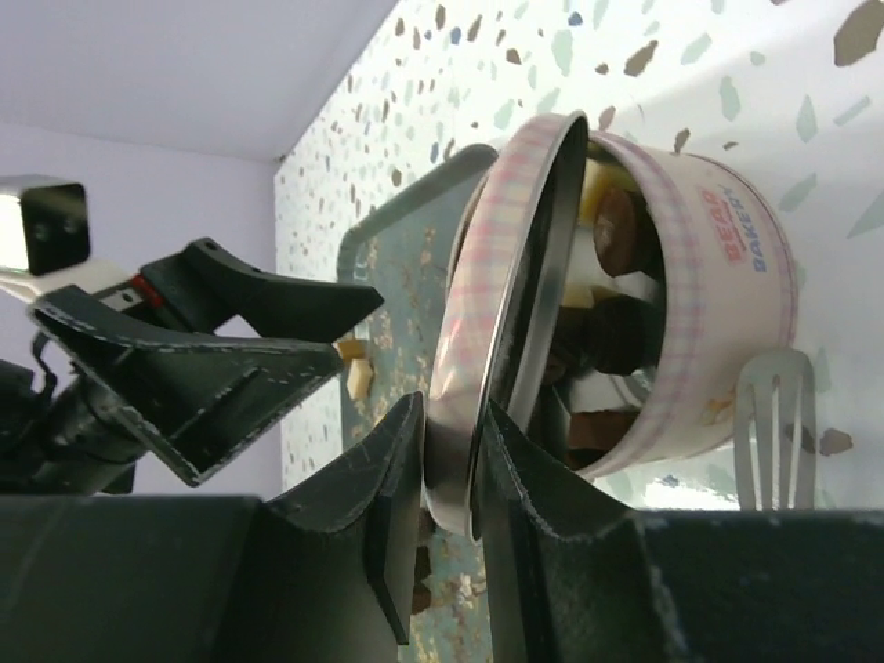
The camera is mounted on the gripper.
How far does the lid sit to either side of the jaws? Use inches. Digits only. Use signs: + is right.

+0.5

